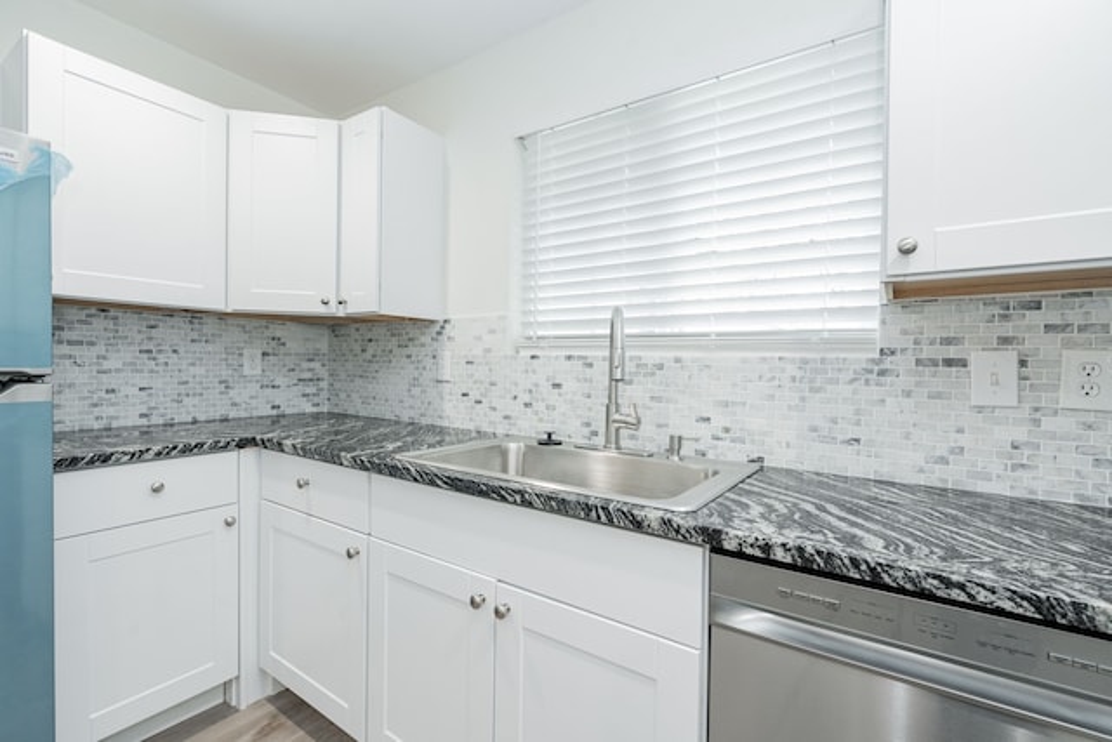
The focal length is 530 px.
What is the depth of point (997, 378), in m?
1.16
